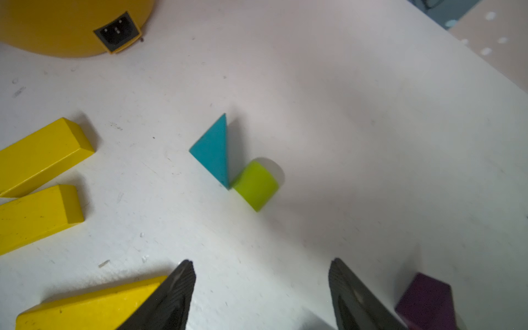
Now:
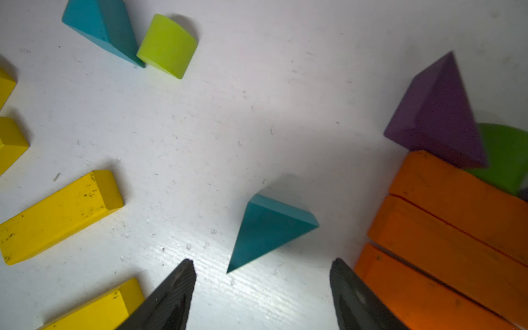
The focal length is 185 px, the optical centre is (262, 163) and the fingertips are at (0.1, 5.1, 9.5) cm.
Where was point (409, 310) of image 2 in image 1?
out of view
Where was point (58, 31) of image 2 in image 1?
[158, 123]
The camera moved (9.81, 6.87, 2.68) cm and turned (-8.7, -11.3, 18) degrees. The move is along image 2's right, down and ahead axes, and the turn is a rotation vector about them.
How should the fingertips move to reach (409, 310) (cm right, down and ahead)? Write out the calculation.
Same point in image 1: out of view, so can't triangulate
Depth by eye ≈ 10.6 cm
Right of the camera ≈ 8.5 cm
Down from the camera ≈ 7.9 cm
From the fingertips = (right, down, depth) − fingertips = (8.5, 7.9, 10.6) − (0.1, 5.1, 9.5) = (8.4, 2.8, 1.1) cm
Would closing now pinch that exact spot? no
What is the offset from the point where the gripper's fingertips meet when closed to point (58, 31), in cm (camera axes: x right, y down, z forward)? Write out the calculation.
Same point in image 1: (158, 123)
Lens distortion: small
Corrected for the turn = (158, 123) rotated by (8.7, 11.3, -18) degrees = (188, 125)
Shift in x = 188 − 58 = 130 px
Pixels from centre = 188 − 262 = -74 px
Depth = (focal length × move right − pixels from centre × move ahead) / shift = (185 × 9.81 − (-74) × 2.68) / 130 = (1814.85 − (-198.32)) / 130 = 2013.17 / 130 = 15.5 cm
Right of the camera ≈ -17.1 cm
Down from the camera ≈ -10.4 cm
From the fingertips = (right, down, depth) − fingertips = (-17.1, -10.4, 15.5) − (0.1, 5.1, 9.5) = (-17.2, -15.5, 6.0) cm
Would closing now pinch that exact spot? no
